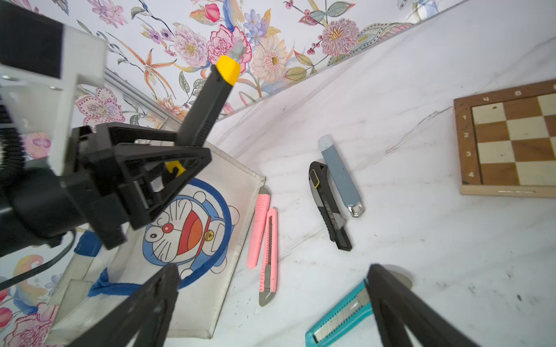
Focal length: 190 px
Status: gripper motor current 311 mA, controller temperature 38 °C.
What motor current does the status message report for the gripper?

The status message reports a gripper motor current of 311 mA.

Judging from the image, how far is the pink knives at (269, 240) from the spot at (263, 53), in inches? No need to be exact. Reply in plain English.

That's roughly 19 inches.

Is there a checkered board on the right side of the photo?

Yes, part of a brown and cream checkered board is on the right.

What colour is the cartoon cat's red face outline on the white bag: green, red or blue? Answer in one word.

Blue

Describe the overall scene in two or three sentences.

Several utility knives in different colours lie on a white marble-patterned surface, while a black robotic gripper holds another knife at the left. A pale bag with a blue cartoon cat sits beside them, and part of a wooden checkered board shows at the right. Colourful floral fabric or paper fills the background.

